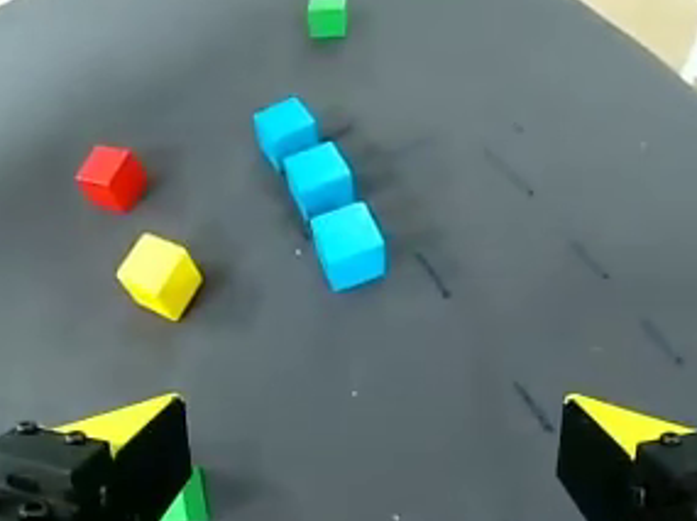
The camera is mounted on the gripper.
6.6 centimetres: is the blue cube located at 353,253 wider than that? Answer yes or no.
No.

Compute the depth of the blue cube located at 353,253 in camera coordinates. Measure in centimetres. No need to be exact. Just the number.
25

